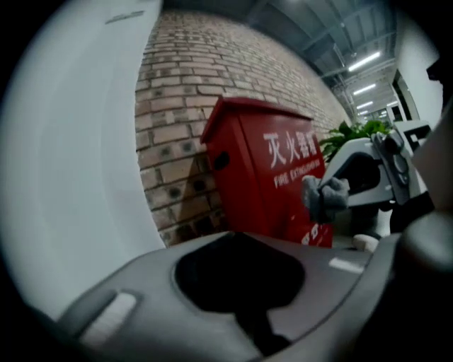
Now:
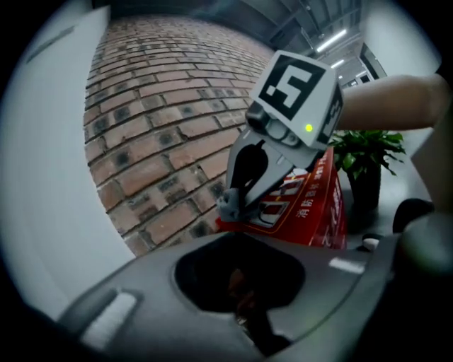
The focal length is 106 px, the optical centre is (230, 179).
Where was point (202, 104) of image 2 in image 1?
[217, 81]
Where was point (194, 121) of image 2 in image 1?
[208, 88]
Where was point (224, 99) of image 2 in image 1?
[235, 81]
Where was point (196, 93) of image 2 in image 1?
[215, 74]
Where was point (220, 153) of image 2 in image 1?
hidden
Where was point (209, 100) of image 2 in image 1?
[223, 79]
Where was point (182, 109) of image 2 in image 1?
[203, 80]
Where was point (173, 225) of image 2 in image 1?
[171, 136]
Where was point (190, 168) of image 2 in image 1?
[196, 110]
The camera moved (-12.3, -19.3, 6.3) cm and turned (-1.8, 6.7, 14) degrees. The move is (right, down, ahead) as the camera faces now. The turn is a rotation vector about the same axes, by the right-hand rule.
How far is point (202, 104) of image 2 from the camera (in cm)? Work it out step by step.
In image 1: (217, 81)
Lens distortion: too large to triangulate
Depth ≈ 29.0 cm
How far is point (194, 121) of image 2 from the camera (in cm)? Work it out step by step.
In image 1: (208, 88)
Lens distortion: too large to triangulate
Depth ≈ 26.9 cm
